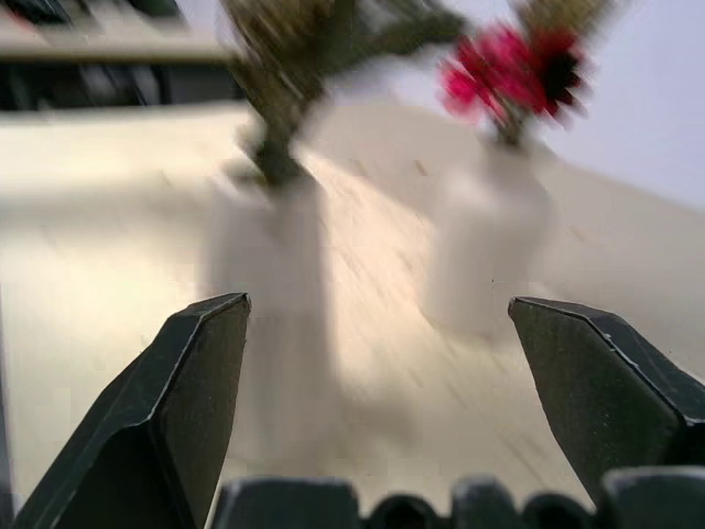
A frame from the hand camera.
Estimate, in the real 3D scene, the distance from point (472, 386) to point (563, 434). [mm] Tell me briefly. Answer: Somewhere around 217 mm.
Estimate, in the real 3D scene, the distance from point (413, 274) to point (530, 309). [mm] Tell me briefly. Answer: Somewhere around 305 mm.
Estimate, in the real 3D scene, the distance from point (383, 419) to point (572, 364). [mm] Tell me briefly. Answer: Somewhere around 195 mm.
